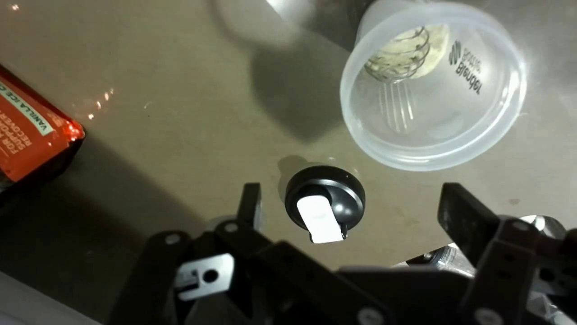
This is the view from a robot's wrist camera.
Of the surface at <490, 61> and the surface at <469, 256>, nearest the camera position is the surface at <469, 256>.
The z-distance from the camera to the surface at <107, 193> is 46 cm.
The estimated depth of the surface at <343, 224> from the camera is 38 cm.
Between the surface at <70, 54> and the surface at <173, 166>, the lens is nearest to the surface at <70, 54>.
